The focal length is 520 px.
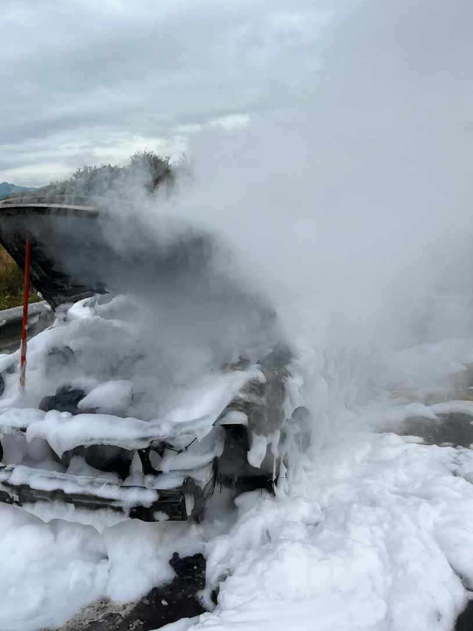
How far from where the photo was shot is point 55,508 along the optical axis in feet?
8.71

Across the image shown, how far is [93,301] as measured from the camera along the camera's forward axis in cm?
456

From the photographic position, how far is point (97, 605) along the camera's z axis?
248 cm

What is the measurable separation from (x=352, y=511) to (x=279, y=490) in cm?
42

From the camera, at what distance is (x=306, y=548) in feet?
8.42

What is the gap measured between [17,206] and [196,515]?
2.03 m

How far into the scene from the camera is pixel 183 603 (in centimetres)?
245

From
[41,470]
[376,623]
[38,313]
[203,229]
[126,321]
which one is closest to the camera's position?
[376,623]

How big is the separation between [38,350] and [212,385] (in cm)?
153

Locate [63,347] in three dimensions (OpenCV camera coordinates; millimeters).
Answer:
(-1248, 223, 3880)

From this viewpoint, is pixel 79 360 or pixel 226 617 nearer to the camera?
pixel 226 617

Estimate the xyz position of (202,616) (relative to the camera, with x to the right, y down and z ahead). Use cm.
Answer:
(-14, 128, 231)

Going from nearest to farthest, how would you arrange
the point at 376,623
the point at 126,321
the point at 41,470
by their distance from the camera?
the point at 376,623 < the point at 41,470 < the point at 126,321

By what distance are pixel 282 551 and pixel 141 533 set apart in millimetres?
755

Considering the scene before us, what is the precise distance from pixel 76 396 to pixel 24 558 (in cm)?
88

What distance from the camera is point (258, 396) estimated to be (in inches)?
108

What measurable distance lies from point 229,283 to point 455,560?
2113 millimetres

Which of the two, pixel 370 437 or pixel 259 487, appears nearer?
pixel 259 487

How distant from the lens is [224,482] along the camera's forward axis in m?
3.05

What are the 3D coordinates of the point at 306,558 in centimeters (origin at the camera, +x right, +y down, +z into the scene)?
(34, 115, 251)

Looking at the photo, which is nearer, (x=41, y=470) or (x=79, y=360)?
(x=41, y=470)

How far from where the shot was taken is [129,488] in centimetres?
253

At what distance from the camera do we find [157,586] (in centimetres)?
257
